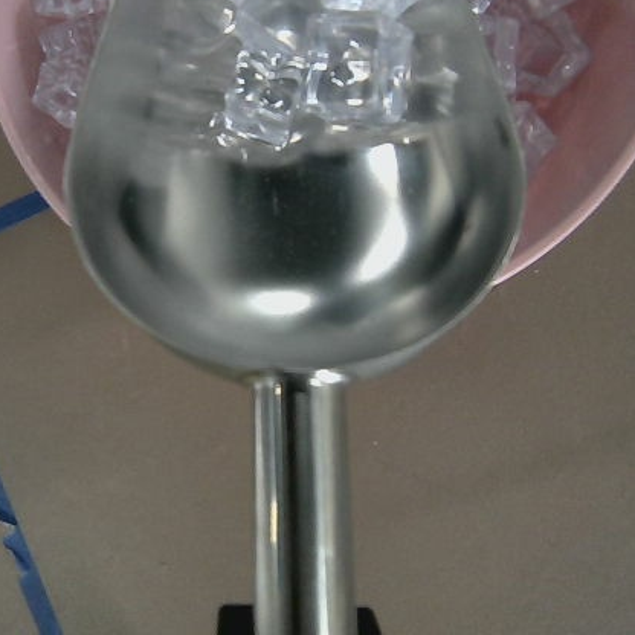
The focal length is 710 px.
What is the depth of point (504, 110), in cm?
14.6
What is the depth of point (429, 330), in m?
0.134
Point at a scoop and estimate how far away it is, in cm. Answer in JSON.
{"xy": [301, 275], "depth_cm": 12.6}
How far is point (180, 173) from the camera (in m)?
0.132
